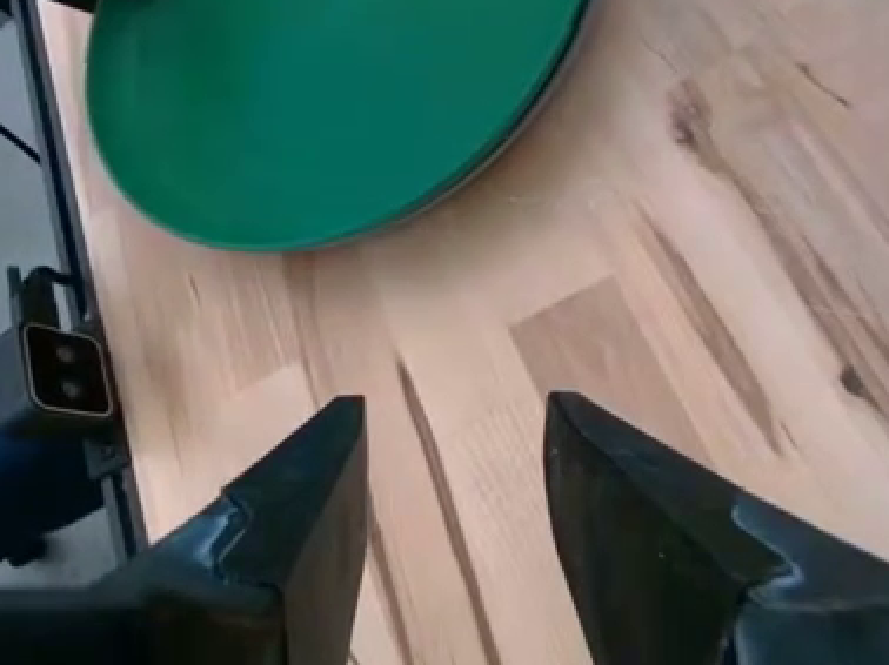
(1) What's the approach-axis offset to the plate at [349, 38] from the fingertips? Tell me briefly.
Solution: The plate at [349, 38]: 10.9 in.
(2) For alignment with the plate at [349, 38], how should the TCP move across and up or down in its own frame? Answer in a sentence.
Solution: Move the gripper 1.4 in to the left and 1.7 in up.
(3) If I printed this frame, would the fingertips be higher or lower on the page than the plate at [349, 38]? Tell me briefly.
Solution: In the frame, the fingertips appear lower than the plate at [349, 38].
